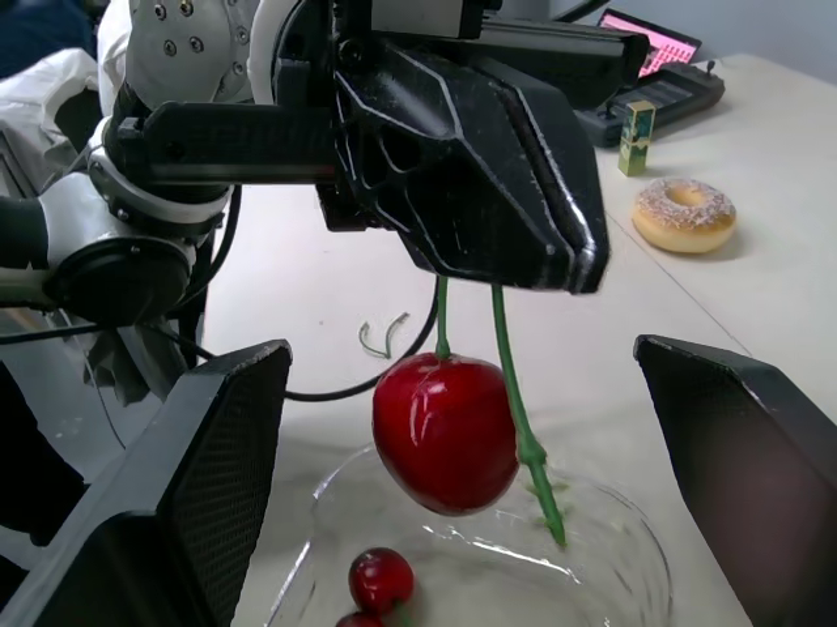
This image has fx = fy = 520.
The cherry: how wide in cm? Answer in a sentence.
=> A grasp on the cherry requires a jaw opening of about 2.6 cm.
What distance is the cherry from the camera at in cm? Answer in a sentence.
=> The z-distance from the camera to the cherry is 8.9 cm.
